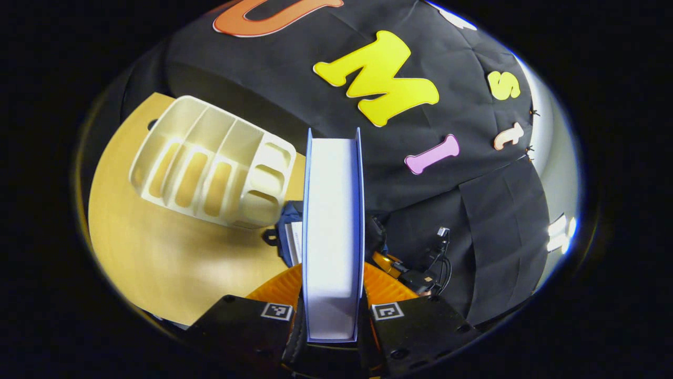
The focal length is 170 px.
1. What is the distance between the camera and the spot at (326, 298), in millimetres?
about 96 mm
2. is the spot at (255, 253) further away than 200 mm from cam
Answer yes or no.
yes
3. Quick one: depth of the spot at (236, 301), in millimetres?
about 59 mm
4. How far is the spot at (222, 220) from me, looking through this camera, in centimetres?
about 36.7 cm
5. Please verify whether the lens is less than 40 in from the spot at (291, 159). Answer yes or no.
yes
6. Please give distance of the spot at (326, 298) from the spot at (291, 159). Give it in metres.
about 0.369 m
